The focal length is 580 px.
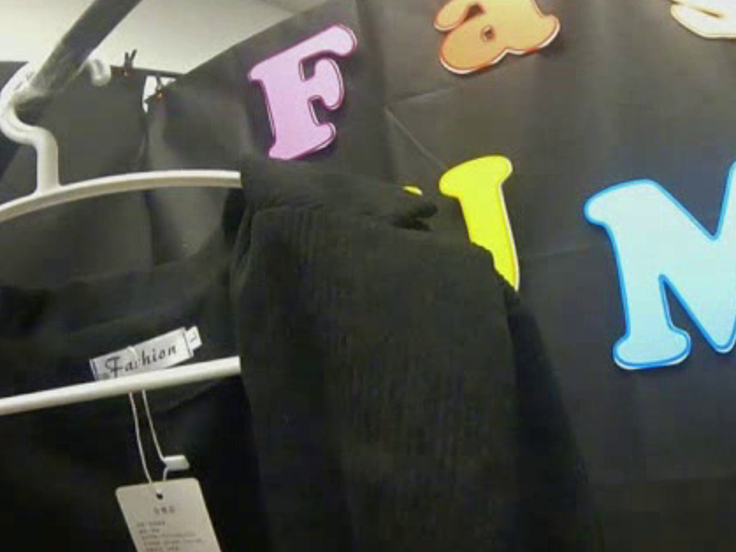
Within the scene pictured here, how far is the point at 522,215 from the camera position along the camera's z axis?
2.779 ft

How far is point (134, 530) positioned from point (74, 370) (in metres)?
0.09

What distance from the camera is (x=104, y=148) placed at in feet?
4.31

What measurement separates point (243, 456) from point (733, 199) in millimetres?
745

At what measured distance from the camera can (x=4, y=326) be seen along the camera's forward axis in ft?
0.79

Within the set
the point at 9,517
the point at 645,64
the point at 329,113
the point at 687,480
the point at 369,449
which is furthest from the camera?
the point at 329,113

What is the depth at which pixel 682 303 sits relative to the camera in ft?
2.23

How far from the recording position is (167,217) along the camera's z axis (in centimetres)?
126.0

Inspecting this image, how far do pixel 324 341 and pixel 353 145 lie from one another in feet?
3.06

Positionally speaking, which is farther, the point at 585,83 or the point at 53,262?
the point at 53,262

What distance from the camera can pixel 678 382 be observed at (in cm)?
65.9

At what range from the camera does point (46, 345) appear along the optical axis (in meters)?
0.24

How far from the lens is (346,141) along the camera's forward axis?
42.15 inches

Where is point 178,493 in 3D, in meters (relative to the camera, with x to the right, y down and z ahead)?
(-0.086, 0.105, 0.221)

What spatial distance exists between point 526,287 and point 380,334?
0.68 meters

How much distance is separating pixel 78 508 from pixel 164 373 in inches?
3.70

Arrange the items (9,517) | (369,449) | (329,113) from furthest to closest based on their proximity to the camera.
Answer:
(329,113) > (9,517) > (369,449)

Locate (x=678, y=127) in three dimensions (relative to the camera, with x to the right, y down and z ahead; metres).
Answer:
(0.448, -0.287, 0.727)

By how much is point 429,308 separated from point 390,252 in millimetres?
25

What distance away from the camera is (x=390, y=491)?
6.53 inches

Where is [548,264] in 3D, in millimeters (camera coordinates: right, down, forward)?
(265, -29, 805)

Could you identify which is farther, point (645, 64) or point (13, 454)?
point (645, 64)

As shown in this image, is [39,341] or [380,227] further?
[39,341]
